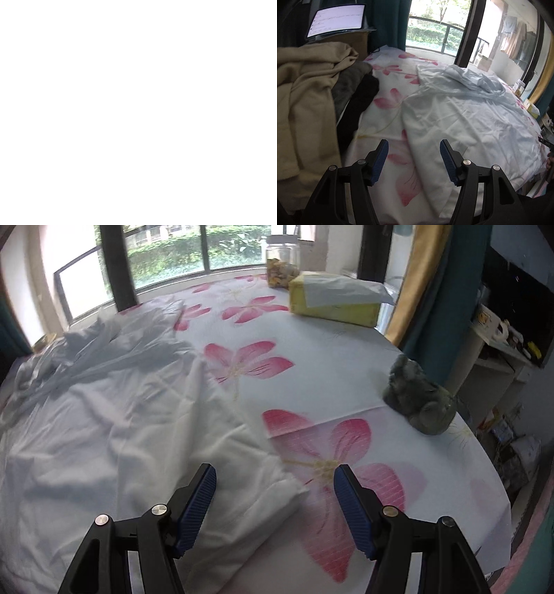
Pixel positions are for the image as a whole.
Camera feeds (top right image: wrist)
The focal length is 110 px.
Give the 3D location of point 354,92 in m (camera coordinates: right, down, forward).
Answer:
(-0.105, -0.036, 0.166)

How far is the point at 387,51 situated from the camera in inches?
16.03

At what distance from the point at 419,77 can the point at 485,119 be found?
221mm

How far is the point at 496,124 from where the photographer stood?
0.229 m

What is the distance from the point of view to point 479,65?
1.735 m

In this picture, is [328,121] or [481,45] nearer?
[328,121]

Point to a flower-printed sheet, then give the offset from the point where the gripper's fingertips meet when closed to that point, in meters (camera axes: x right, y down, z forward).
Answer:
(389,83), offset (-0.064, -0.113, 0.135)

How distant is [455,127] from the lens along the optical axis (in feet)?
0.645

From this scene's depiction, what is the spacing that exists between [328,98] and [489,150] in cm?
29.0

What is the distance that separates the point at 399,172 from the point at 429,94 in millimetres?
185

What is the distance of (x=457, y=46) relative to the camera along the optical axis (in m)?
1.662

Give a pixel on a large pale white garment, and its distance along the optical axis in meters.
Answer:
(458, 112), 0.231 meters

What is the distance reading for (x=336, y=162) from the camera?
3.58 inches

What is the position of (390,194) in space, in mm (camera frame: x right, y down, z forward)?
(-29, 101, 103)

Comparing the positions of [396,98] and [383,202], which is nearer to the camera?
[383,202]

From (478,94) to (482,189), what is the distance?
0.929 feet

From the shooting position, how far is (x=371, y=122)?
172 millimetres

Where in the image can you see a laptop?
(335,19)

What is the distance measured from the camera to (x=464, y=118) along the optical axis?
0.726ft

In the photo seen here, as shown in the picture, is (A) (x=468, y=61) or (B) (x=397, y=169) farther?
(A) (x=468, y=61)
